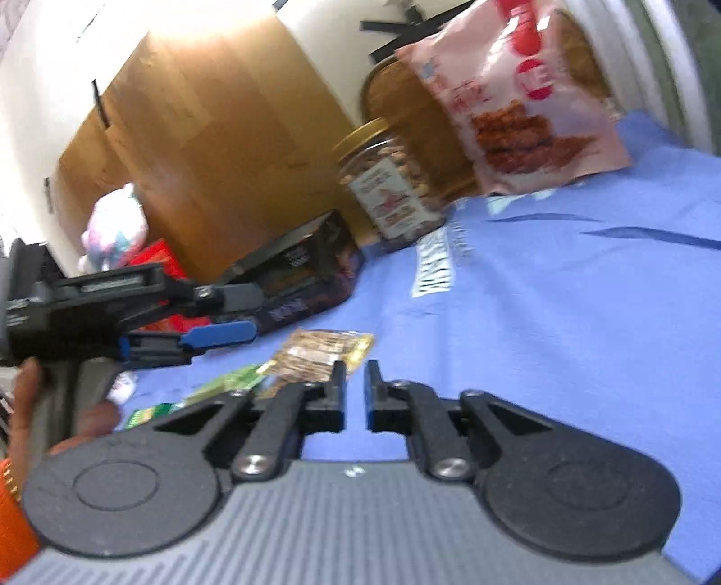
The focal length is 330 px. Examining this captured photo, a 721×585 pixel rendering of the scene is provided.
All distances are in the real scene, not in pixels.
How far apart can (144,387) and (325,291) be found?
39.9cm

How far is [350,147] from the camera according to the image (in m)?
0.381

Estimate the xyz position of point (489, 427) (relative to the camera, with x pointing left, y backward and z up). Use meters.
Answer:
(-0.032, -0.068, -0.032)

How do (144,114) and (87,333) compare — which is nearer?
(87,333)

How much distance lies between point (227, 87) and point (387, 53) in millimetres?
248

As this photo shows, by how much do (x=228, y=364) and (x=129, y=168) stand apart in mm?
451

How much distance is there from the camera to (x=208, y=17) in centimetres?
35.9

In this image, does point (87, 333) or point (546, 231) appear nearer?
point (87, 333)

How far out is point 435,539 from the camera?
0.038 m

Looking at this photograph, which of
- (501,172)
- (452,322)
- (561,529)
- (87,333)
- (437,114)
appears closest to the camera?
(561,529)

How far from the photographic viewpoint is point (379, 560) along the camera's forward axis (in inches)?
1.36

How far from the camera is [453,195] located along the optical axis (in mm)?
453

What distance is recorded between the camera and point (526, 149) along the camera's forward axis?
29.9cm

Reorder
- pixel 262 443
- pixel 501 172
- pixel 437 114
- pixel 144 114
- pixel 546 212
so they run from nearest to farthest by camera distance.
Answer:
1. pixel 262 443
2. pixel 546 212
3. pixel 501 172
4. pixel 437 114
5. pixel 144 114

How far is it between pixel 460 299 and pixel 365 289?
139mm

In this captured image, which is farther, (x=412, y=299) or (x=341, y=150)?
(x=341, y=150)

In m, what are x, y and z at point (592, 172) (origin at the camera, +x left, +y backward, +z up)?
(-0.247, -0.261, 0.118)

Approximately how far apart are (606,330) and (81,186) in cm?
89.2

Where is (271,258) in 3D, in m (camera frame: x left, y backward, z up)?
(0.087, -0.361, 0.032)

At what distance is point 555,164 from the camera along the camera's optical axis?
0.284m

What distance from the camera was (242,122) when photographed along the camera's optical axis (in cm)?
45.6

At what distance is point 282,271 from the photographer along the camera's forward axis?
0.365 meters

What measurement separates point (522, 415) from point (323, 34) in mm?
512
